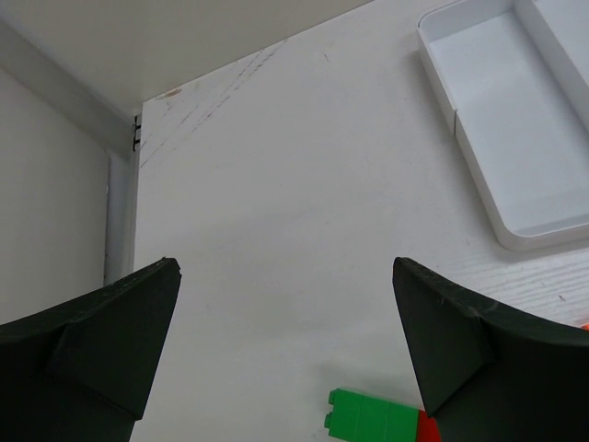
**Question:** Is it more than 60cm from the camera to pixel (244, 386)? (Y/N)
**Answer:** N

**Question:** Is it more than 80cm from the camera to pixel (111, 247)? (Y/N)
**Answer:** N

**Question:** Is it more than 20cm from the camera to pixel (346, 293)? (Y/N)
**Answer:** Y

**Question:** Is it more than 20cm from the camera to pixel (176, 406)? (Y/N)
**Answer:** Y

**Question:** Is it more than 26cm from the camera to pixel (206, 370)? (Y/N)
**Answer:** Y

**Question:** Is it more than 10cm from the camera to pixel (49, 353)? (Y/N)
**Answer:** N

